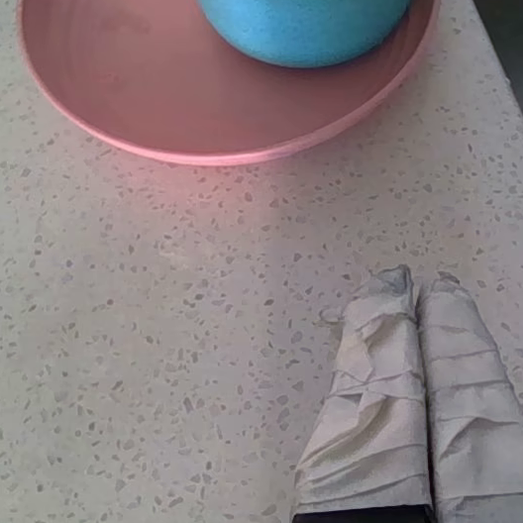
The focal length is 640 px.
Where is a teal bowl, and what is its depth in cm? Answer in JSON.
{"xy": [302, 11], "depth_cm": 26.6}
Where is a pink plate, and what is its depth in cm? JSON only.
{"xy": [140, 72], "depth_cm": 31.3}
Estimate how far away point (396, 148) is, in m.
0.304
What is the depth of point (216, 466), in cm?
25.7
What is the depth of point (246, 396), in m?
0.266
